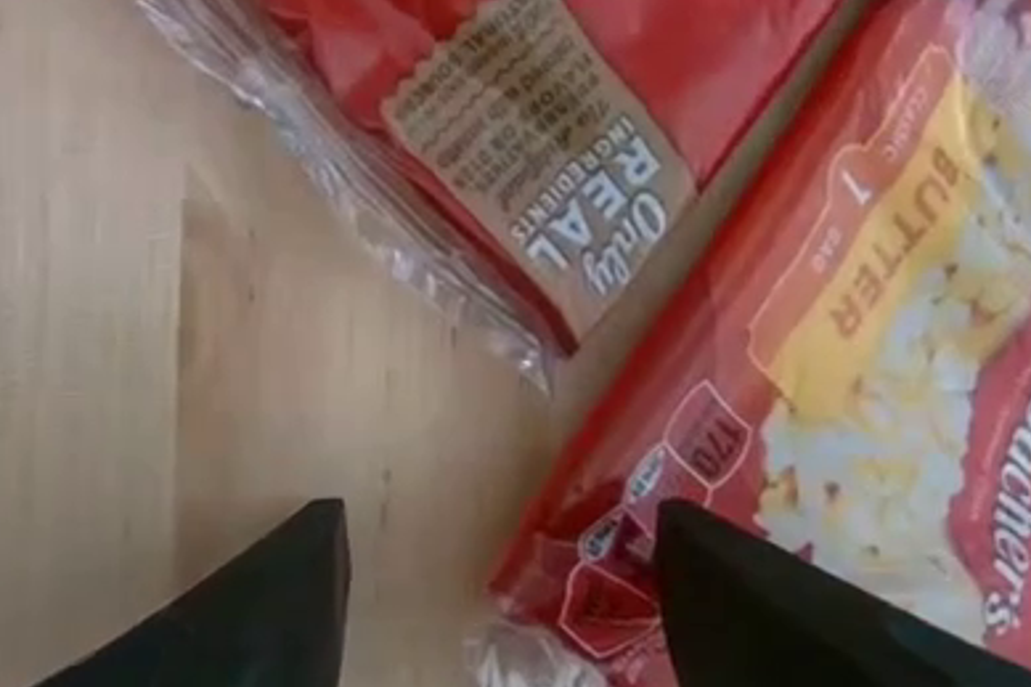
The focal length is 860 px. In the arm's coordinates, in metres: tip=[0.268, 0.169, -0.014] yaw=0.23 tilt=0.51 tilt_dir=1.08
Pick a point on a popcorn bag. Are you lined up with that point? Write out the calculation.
Popcorn bag: at (926, 388)
Spot straight below the gripper: (512, 527)
Offset right in the image: about 0.064 m
Offset up in the image: about 0.019 m
Image right, in the arm's axes = (cos(yaw), sin(yaw)) = (cos(0.23), sin(0.23)) = (0.974, 0.228)
Image up, in the arm's axes = (-sin(yaw), cos(yaw)) = (-0.228, 0.974)
Move = offset right * image right + offset up * image up = 0.064 * (0.974, 0.228) + 0.019 * (-0.228, 0.974) = (0.058, 0.033) m
Target = tip + move = (0.268, 0.169) + (0.058, 0.033) = (0.326, 0.202) m
Distance to move = sqrt(0.058^2 + 0.033^2) = 0.067 m
Lined up (within 0.02 m)? 0.067 >= 0.02, so no
